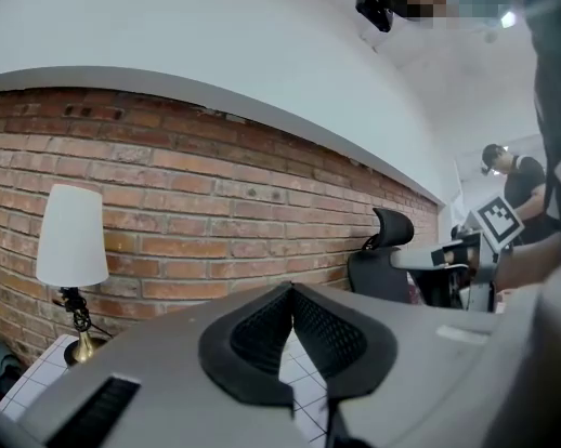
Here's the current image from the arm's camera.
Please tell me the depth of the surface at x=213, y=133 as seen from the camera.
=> 44 cm.
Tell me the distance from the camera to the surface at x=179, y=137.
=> 39 cm.
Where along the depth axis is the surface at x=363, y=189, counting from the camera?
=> 79 cm.
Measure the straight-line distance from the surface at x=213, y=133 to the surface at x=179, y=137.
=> 11 cm.
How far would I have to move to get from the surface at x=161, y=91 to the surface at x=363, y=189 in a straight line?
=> 92 cm.
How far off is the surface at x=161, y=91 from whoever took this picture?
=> 30 cm.
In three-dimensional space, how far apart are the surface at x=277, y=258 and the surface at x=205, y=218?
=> 26 cm.
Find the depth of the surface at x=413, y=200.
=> 117 cm.
